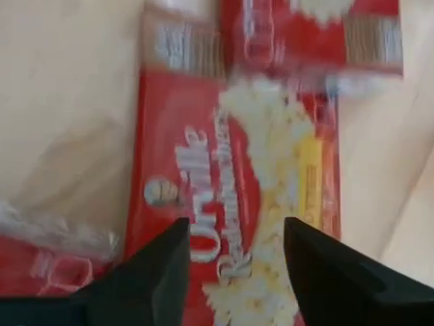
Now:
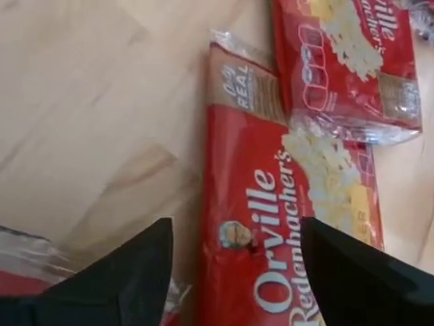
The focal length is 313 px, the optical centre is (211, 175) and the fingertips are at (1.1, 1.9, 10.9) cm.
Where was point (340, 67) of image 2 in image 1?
[293, 13]
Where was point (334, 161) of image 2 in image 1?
[282, 115]
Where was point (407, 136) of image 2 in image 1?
[384, 82]
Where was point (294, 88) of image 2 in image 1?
[235, 42]
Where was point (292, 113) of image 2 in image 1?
[233, 69]
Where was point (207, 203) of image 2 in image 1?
[135, 165]
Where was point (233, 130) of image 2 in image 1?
[165, 91]
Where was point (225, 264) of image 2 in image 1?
[148, 219]
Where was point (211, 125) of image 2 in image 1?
[143, 88]
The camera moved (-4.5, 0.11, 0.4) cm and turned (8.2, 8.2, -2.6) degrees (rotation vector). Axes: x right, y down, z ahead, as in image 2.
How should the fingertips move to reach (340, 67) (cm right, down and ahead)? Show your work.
In image 1: (293, 13)
Lens distortion: small
With the camera's turn undone = (293, 13) rotated by (-8.2, -8.2, 2.6) degrees = (249, 72)
Shift in x = 249 - 340 = -91 px
Pixels from centre = 249 - 211 = 38 px
Depth = (focal length * move right - pixels from centre * move ahead) / shift = (313 * (-4.5) - 38 * 0.4) / (-91) = (-1408.5 - 15.2) / (-91) = -1423.7 / (-91) = 15.6 cm
Right of the camera = (x - centre x) * depth / focal length = (340 - 211) * 15.6 / 313 = 6.4 cm
Down from the camera = (y - centre y) * depth / focal length = (67 - 175) * 15.6 / 313 = -5.4 cm
Offset = (right, down, depth) - fingertips = (6.4, -5.4, 15.6) - (1.1, 1.9, 10.9) = (5.3, -7.3, 4.7) cm
Between the fingers? no
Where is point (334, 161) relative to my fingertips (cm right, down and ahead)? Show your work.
In image 1: (282, 115)
Lens distortion: small
With the camera's turn undone = (282, 115) rotated by (-8.2, -8.2, 2.6) degrees = (237, 164)
Shift in x = 237 - 334 = -97 px
Pixels from centre = 237 - 211 = 26 px
Depth = (focal length * move right - pixels from centre * move ahead) / shift = (313 * (-4.5) - 26 * 0.4) / (-97) = (-1408.5 - 10.4) / (-97) = -1418.9 / (-97) = 14.6 cm
Right of the camera = (x - centre x) * depth / focal length = (334 - 211) * 14.6 / 313 = 5.7 cm
Down from the camera = (y - centre y) * depth / focal length = (161 - 175) * 14.6 / 313 = -0.7 cm
Offset = (right, down, depth) - fingertips = (5.7, -0.7, 14.6) - (1.1, 1.9, 10.9) = (4.6, -2.6, 3.7) cm
Between the fingers? no
